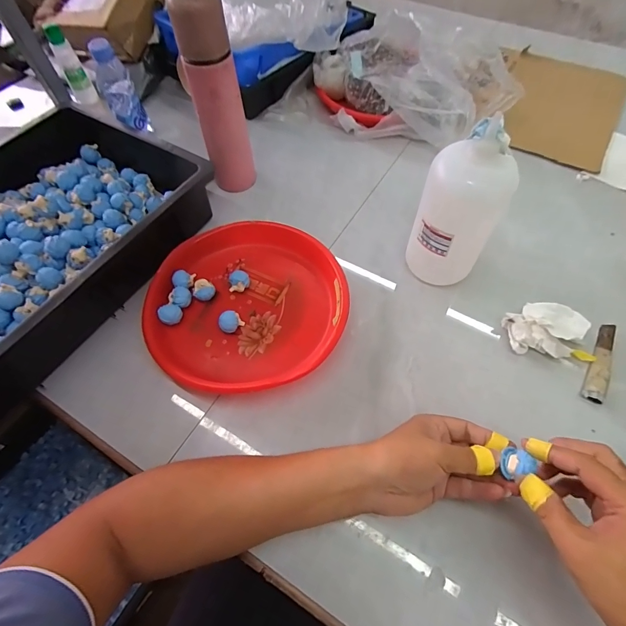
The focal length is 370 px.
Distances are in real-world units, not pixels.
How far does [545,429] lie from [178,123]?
772 millimetres

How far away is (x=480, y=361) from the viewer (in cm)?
45.4

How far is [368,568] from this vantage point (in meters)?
0.354

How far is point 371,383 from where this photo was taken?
442 millimetres

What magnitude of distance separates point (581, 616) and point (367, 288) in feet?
1.268

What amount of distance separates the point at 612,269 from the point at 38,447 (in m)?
1.394

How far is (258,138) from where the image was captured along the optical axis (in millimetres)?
679

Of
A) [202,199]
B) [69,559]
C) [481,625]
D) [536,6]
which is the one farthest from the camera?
[536,6]

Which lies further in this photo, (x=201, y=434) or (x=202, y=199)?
(x=202, y=199)

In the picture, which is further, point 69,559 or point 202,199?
point 202,199

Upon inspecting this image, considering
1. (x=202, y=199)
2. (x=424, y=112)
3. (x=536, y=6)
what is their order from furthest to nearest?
(x=536, y=6) > (x=424, y=112) > (x=202, y=199)

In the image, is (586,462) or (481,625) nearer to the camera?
(586,462)

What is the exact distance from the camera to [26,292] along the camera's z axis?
0.447 meters

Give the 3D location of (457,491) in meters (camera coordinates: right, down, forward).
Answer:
(0.137, 0.169, 0.351)

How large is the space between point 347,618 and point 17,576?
0.875ft

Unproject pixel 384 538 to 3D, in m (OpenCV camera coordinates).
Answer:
(0.070, 0.222, 0.363)

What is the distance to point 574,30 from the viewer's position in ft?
5.209

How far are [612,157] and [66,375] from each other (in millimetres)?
897

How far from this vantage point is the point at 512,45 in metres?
0.787

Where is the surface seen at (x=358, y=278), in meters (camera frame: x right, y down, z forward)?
(0.062, -0.046, 0.503)

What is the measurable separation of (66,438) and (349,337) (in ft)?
3.456

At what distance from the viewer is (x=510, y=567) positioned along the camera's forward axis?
0.355 meters

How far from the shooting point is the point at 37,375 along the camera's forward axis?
426mm
